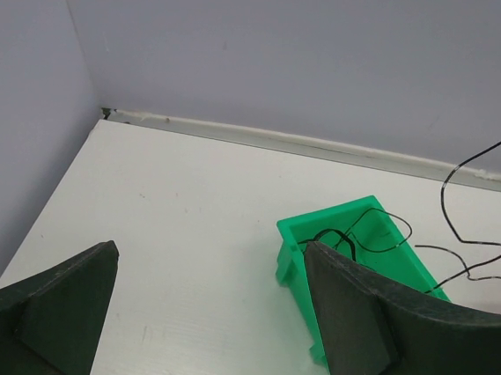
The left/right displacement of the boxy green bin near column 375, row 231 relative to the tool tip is 17.2 cm right.
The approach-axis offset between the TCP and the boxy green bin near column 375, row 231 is 13.7 cm.
